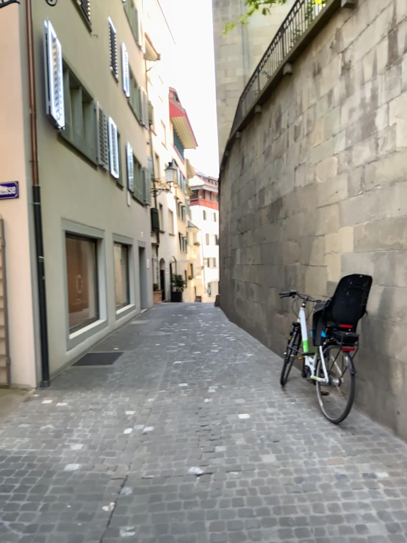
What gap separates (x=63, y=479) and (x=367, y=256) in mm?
3089

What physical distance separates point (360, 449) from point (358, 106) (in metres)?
3.05

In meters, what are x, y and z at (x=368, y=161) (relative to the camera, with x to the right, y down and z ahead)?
(1.48, -0.97, 3.99)

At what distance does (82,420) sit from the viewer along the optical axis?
14.1ft

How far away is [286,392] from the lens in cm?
480

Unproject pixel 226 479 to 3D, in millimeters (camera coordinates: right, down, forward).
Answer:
(156, 1454, 3088)

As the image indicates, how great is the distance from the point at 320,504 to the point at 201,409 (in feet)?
6.28

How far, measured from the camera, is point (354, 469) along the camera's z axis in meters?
3.10

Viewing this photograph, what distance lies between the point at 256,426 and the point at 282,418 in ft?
0.96

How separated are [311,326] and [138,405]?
2.00m

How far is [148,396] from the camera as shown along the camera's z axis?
4.97 metres

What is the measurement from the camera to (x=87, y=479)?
3.20m

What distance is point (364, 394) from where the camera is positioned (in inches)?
161

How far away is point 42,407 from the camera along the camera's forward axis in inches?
181

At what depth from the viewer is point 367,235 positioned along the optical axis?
4027 mm

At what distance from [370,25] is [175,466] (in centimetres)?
411

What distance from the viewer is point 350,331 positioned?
4.00m

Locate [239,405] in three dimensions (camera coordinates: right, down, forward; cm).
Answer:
(36, 137, 452)
